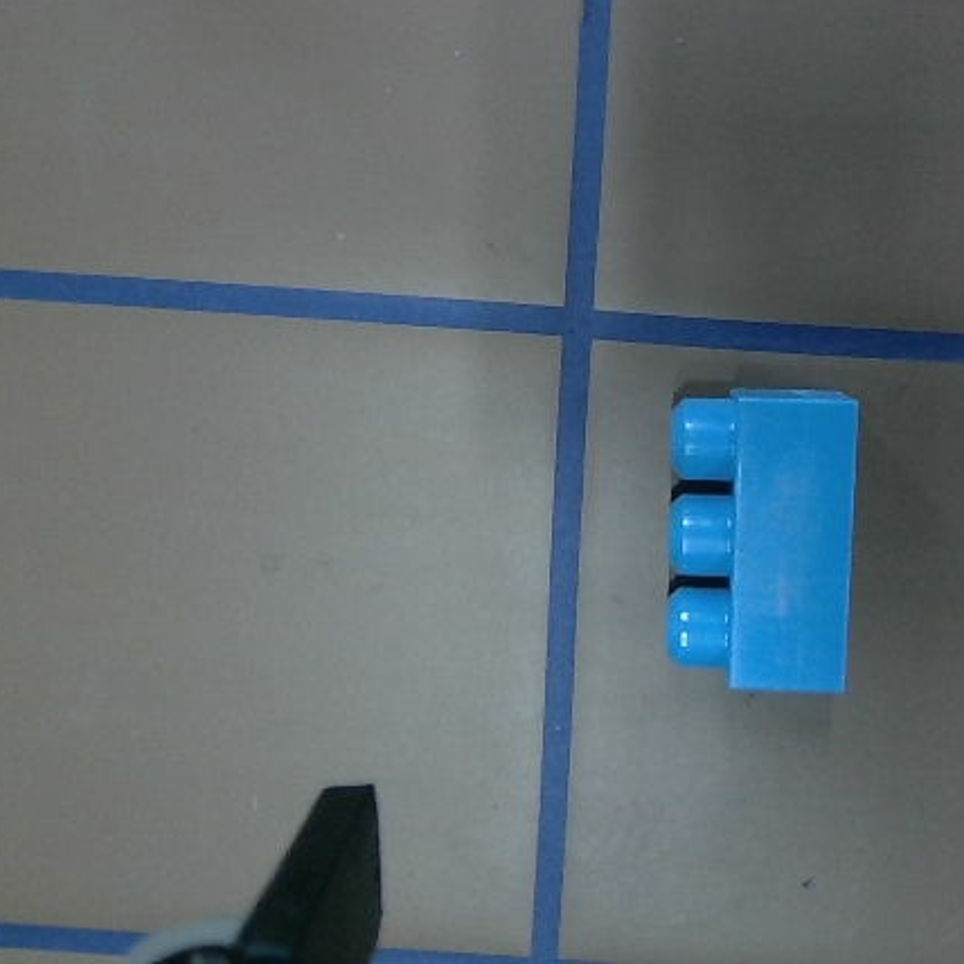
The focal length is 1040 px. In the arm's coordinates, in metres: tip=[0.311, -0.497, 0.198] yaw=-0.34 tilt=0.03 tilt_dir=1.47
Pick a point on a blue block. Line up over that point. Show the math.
Blue block: pixel (764, 568)
Going straight down, the gripper lands at: (669, 557)
Offset right in the image ≈ 0.030 m
Offset up in the image ≈ -0.003 m
Image right, in the arm's axes = (cos(yaw), sin(yaw)) = (cos(-0.34), sin(-0.34)) = (0.943, -0.333)
Image up, in the arm's axes = (-sin(yaw), cos(yaw)) = (0.333, 0.943)
Move = offset right · image right + offset up · image up = 0.030 · (0.943, -0.333) + (-0.003) · (0.333, 0.943) = (0.027, -0.013) m
Target = tip + move = (0.311, -0.497) + (0.027, -0.013) = (0.338, -0.510) m
Distance to move = √(0.027² + (-0.013)²) = 0.030 m
Lined up before the move (within 0.02 m)? 0.030 ≥ 0.02, so no
